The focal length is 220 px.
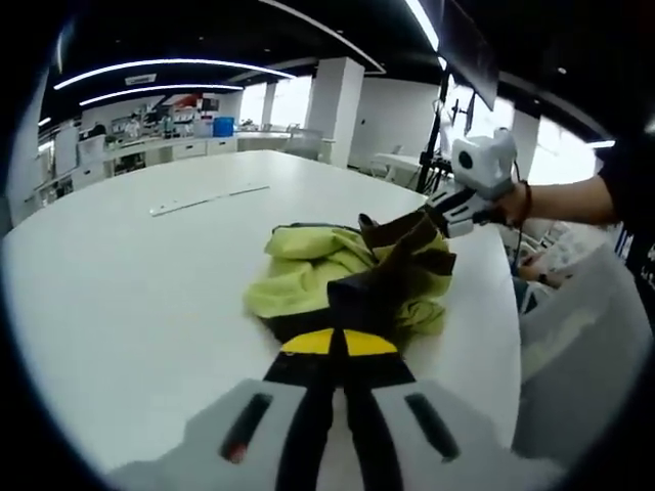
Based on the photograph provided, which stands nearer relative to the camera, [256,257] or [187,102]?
[256,257]

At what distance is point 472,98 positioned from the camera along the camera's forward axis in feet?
3.739

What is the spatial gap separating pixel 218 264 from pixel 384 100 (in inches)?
219.68

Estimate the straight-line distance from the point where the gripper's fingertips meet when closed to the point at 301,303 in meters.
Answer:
0.045

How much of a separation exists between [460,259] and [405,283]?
249 mm

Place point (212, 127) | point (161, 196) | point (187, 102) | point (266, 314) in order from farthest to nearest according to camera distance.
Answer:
point (187, 102)
point (212, 127)
point (161, 196)
point (266, 314)

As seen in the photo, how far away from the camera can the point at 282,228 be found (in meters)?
0.213

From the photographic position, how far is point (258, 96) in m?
5.388

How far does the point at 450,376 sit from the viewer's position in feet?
0.464

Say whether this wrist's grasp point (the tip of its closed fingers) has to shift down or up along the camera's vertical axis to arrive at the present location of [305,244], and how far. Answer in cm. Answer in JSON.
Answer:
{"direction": "up", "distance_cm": 4.6}

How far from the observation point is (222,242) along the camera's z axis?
0.267m

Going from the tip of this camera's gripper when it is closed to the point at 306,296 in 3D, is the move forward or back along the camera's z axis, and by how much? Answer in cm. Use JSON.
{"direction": "forward", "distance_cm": 4.1}

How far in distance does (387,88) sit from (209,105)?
4297 millimetres

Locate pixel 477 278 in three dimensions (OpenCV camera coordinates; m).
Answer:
(0.226, 0.061, 0.288)

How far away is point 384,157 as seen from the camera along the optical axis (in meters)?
2.258

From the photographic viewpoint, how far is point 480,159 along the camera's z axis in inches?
7.45

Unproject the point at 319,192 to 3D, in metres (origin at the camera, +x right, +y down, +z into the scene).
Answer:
(-0.040, -0.118, 0.526)

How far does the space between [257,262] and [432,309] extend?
19.6cm

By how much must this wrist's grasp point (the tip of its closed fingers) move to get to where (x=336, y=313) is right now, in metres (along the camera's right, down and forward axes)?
(0.003, -0.005, 0.006)

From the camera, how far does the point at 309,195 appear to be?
49.5 centimetres

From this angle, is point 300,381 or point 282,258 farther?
point 282,258

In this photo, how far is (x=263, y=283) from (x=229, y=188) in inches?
15.01

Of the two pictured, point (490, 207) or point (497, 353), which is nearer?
point (497, 353)

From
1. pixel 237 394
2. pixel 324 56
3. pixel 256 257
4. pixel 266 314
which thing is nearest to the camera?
pixel 237 394

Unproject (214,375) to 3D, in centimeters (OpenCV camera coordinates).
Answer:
(-8.9, 9.9, 11.7)

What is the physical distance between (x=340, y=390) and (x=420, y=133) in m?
5.213

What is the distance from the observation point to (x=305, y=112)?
4866mm
